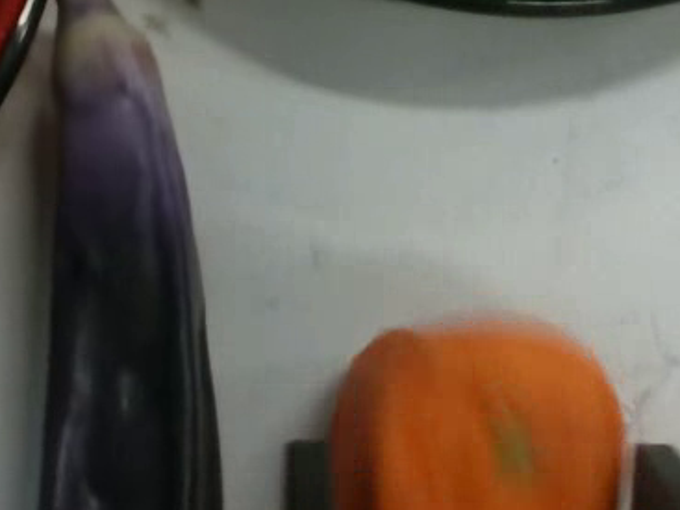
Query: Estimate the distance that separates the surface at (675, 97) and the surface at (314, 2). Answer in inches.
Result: 3.6
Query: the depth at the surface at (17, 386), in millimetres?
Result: 252
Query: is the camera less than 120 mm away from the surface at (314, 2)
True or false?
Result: False
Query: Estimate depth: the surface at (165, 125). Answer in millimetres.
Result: 240
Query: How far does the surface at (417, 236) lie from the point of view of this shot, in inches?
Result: 10.4
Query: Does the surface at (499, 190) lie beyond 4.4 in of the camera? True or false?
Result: True
